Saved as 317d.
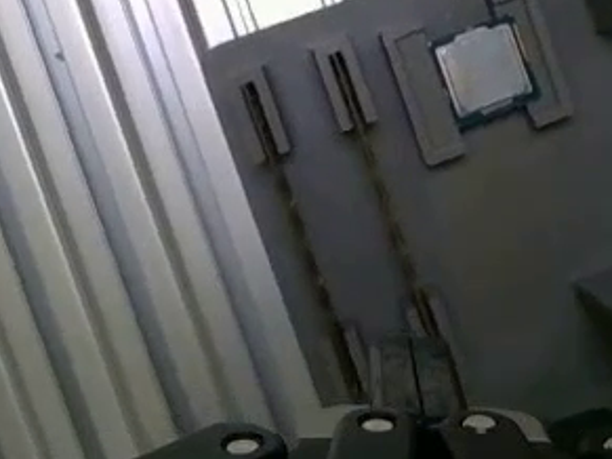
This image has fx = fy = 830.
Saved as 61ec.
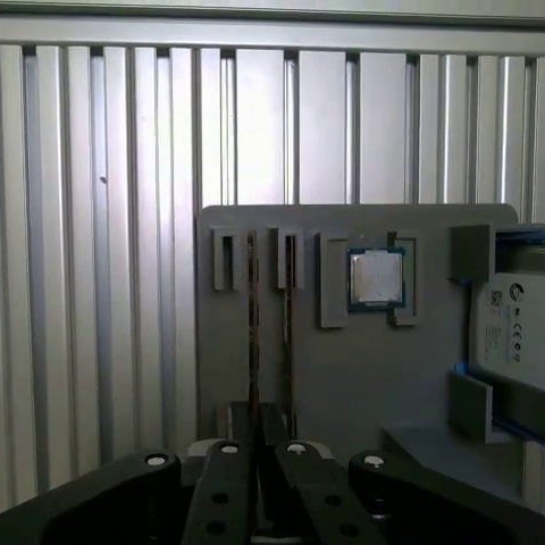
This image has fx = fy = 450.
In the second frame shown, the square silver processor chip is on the right.
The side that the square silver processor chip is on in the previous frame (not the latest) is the right.
